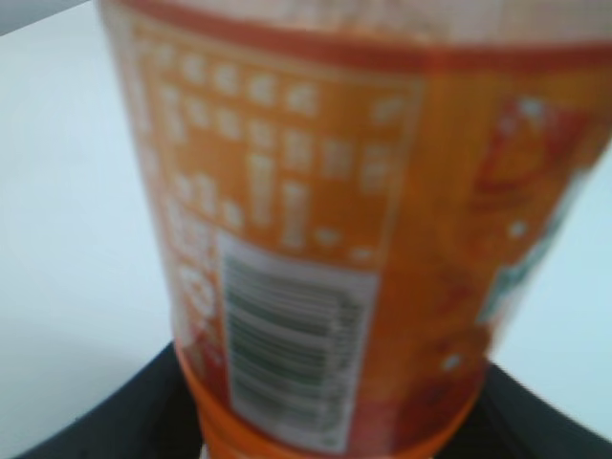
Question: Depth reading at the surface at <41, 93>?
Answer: Around 28.1 cm

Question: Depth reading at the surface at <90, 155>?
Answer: Around 25.2 cm

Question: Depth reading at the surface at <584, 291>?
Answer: Around 21.5 cm

